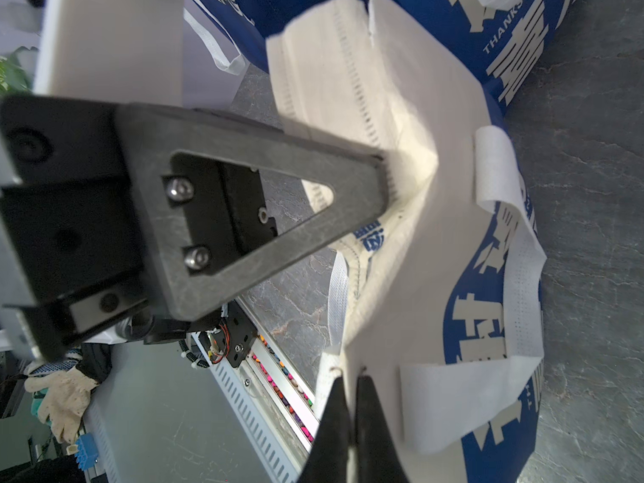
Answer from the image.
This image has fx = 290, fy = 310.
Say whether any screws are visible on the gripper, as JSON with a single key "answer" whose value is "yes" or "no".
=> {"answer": "yes"}
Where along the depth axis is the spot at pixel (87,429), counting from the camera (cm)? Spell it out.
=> seventy-seven centimetres
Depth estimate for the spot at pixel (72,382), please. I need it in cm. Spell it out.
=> seventy-eight centimetres
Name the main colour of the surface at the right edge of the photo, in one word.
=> Grey
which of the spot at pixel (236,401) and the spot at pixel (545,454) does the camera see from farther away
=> the spot at pixel (236,401)
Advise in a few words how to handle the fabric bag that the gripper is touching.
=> Pinch the top edge and lift gently.
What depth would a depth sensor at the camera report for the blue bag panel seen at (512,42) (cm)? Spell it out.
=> twenty-one centimetres
